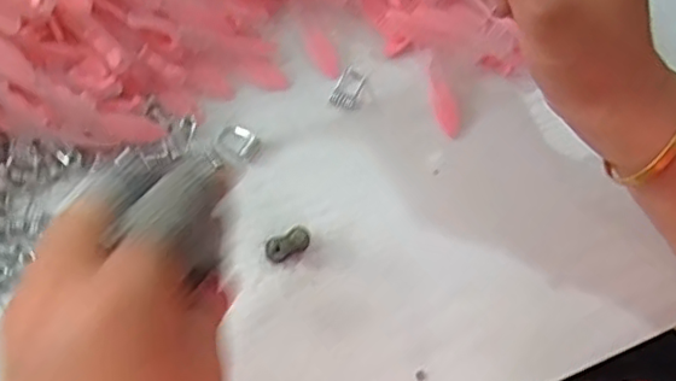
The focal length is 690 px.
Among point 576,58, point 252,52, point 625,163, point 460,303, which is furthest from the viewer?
point 252,52

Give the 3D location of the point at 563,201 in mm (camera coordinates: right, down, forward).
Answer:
(120, 6, 366)

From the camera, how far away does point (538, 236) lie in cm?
36.1

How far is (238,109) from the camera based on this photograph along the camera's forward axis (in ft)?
1.246

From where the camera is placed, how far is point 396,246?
1.156 feet

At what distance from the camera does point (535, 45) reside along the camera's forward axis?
28.5 centimetres

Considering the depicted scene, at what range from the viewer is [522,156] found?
0.376 m

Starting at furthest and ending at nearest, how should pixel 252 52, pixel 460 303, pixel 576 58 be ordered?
1. pixel 252 52
2. pixel 460 303
3. pixel 576 58

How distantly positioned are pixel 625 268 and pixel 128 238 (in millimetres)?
259

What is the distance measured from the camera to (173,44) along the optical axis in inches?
14.45

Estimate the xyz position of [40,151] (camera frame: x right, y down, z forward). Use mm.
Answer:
(-153, -20, 354)

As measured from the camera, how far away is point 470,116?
1.242 ft

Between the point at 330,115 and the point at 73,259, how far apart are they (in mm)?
198

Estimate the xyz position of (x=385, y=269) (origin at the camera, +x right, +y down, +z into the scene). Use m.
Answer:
(0.024, 0.040, 0.349)

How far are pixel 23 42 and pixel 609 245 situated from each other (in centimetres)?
31.4

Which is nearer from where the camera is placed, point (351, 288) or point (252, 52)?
point (351, 288)

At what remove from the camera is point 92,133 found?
349 mm

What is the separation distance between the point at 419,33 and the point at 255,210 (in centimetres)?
13.2

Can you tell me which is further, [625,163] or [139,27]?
[139,27]

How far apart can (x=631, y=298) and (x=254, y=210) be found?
0.652ft

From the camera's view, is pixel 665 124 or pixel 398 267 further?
pixel 398 267

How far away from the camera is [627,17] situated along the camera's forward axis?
0.276m

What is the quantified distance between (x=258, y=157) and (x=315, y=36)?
7.8 centimetres
